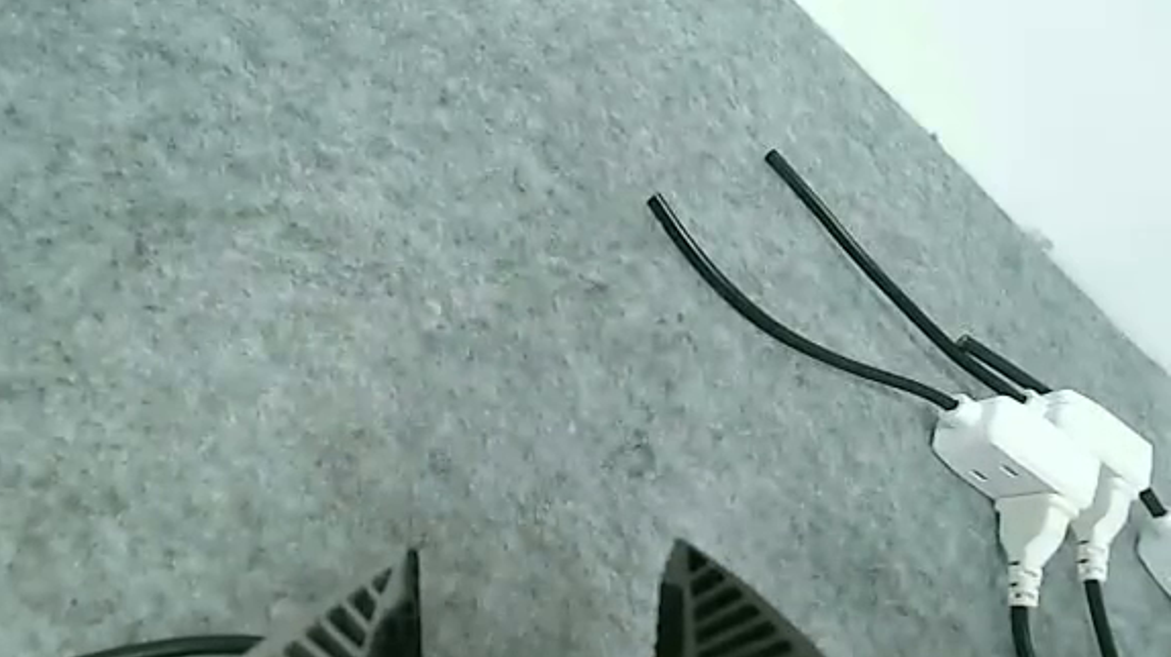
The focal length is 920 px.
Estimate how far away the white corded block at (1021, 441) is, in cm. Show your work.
Physical size ≈ 3.4 cm
Edges: (1001, 498), (1034, 408)
Size in pixels = sqrt((1034 - 1001)^2 + (498 - 408)^2) = 96 px
Depth = focal length * physical size / size in pixels = 920 * 3.4 / 96 = 32.6 cm
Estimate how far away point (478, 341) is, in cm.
22.9
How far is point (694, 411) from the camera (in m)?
0.26
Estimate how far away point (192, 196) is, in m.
0.20
